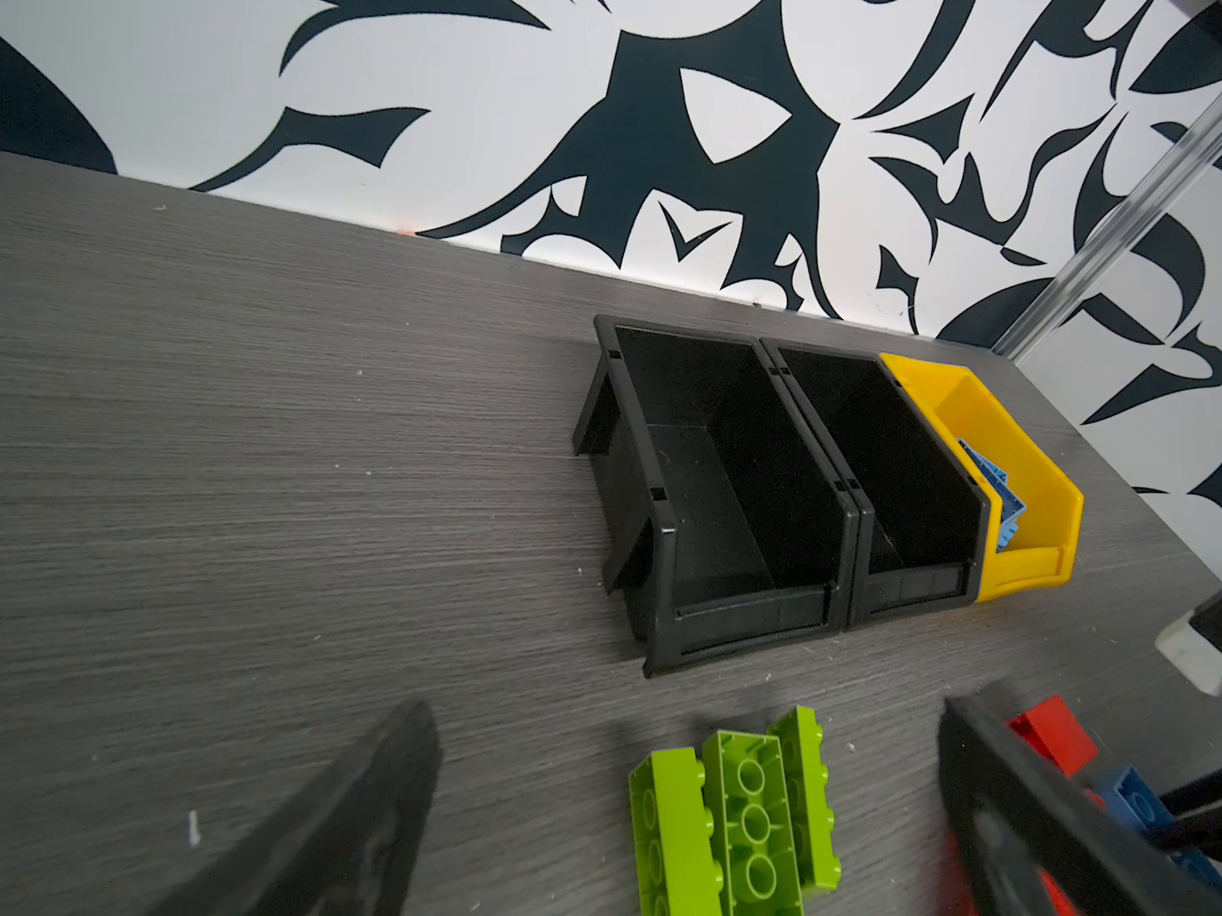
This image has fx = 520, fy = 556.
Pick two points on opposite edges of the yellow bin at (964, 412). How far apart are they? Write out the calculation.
Real size ≈ 18.4 cm
Edges: (958, 366), (1045, 586)
Size in the image = √((1045 - 958)² + (586 - 366)²) = 237 px
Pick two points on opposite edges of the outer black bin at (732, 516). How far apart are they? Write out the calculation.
Real size ≈ 18.1 cm
Edges: (677, 329), (755, 646)
Size in the image = √((755 - 677)² + (646 - 329)²) = 326 px
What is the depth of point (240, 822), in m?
0.17
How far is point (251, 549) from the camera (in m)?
0.23
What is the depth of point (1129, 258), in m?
0.77
